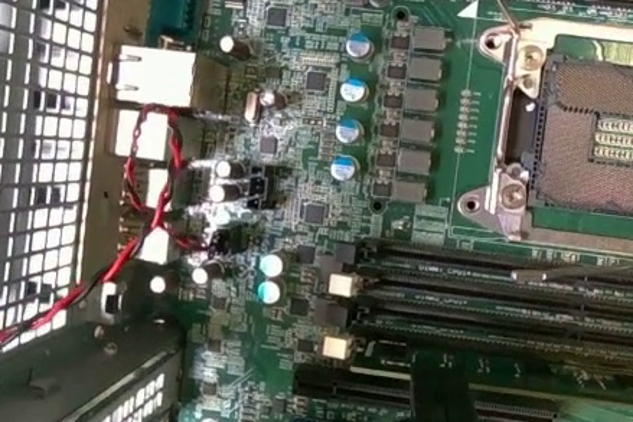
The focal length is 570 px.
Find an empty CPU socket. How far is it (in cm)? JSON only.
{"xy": [622, 138], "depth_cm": 19.1}
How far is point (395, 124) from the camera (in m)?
0.197
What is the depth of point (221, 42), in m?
0.189
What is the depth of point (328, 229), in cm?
20.0
